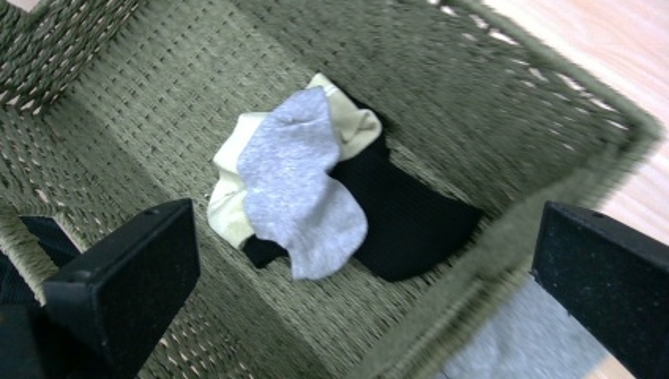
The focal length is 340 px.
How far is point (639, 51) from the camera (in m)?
0.247
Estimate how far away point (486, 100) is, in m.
0.207
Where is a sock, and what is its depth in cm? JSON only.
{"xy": [305, 215], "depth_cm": 22.5}
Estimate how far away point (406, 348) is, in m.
0.165
